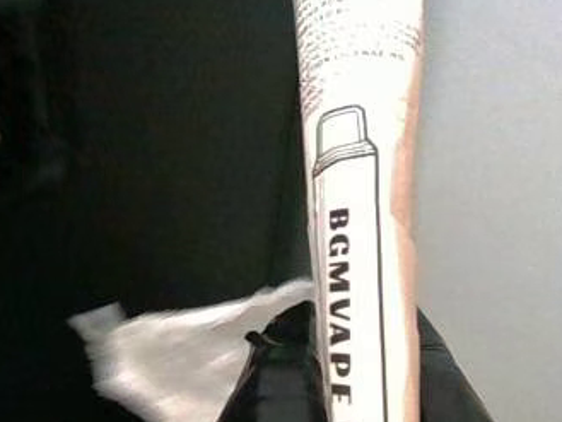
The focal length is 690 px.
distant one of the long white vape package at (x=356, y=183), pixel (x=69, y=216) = Pixel (x=69, y=216)
